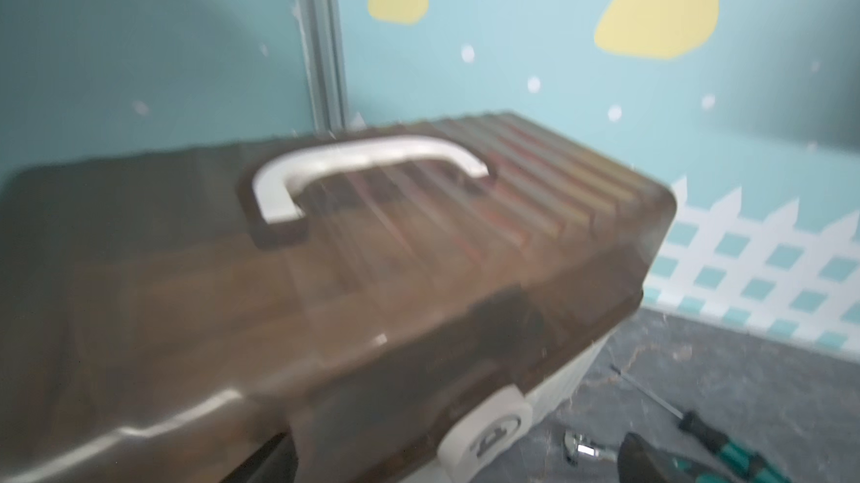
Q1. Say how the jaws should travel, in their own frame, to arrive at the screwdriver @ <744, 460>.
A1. Right by 252 mm; down by 180 mm; forward by 120 mm.

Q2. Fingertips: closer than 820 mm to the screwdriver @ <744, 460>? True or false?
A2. True.

